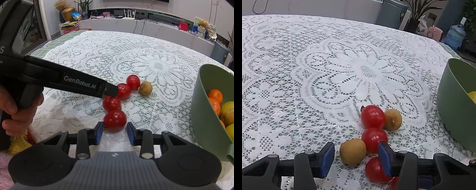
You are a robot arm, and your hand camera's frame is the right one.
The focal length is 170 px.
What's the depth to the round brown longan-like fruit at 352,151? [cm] It's about 15.7 cm away.
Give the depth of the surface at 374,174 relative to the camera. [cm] The depth is 14.8 cm.
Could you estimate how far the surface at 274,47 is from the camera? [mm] Somewhere near 283 mm.
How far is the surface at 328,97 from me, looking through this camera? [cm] I'd estimate 23.1 cm.
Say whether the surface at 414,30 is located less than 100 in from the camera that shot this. Yes.
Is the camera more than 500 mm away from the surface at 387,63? No.
